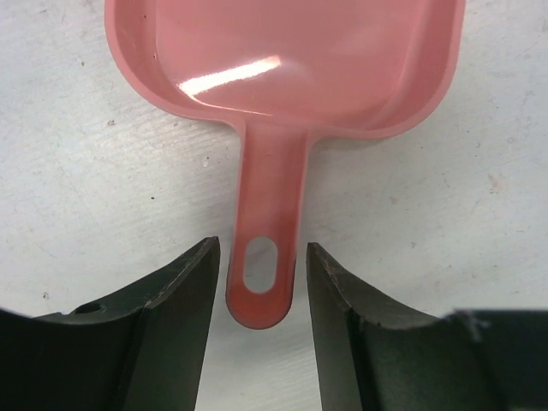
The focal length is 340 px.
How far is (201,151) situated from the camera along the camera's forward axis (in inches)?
6.47

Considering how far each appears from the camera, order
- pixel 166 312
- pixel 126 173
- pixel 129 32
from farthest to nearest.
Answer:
pixel 126 173, pixel 129 32, pixel 166 312

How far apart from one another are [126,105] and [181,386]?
126mm

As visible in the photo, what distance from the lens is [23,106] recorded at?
0.514 ft

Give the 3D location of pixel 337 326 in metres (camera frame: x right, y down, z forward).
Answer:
(0.014, 0.026, 0.074)

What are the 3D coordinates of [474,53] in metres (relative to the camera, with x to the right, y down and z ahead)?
(0.098, -0.075, 0.160)

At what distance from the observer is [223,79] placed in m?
0.16

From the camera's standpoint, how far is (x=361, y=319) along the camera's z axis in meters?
0.07

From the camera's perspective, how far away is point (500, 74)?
163 mm

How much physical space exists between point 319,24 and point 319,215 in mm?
90

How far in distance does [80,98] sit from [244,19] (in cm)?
8.5

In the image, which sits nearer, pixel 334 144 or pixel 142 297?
pixel 142 297

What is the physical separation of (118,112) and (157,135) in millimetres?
21

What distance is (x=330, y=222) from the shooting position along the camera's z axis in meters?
0.17

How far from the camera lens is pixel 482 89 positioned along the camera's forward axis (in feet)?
0.54

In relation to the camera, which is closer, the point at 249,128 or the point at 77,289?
the point at 249,128

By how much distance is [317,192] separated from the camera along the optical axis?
0.17 metres

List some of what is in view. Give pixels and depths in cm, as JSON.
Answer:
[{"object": "dustpan", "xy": [282, 60], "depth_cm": 15.5}]
